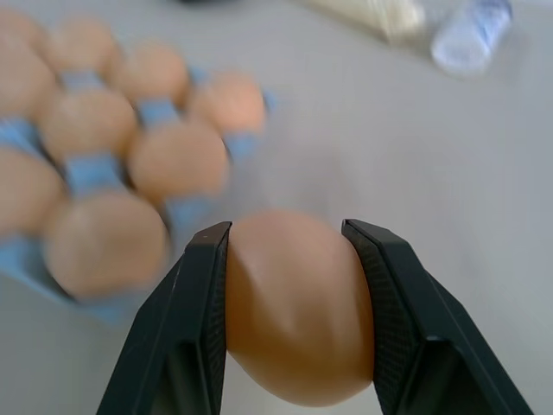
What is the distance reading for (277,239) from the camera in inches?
3.25

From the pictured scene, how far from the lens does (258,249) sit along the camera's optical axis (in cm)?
8.1

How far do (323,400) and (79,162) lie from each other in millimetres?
147

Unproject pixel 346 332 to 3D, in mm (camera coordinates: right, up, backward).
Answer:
(16, -26, -71)

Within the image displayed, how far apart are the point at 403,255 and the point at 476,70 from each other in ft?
0.971

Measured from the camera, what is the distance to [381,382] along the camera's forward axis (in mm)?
69

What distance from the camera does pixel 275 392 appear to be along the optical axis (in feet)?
0.254

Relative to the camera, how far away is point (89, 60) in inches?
8.26

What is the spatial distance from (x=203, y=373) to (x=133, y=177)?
12.4cm

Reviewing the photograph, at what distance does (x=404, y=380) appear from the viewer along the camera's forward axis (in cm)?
6.2

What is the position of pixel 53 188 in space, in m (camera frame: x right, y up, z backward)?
(-0.096, 0.008, -0.148)

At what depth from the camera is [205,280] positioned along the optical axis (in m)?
0.066

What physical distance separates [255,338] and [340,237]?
3.2cm

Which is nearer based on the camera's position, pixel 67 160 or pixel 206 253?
pixel 206 253

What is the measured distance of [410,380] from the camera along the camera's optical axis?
6.1 centimetres

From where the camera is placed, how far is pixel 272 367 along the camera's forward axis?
0.073 meters

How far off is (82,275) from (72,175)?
0.055 meters

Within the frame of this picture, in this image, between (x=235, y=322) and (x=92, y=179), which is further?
(x=92, y=179)

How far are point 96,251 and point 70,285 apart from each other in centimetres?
1.5

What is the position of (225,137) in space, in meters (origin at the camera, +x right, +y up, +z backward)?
(-0.026, 0.038, -0.186)

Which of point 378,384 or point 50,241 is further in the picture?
point 50,241
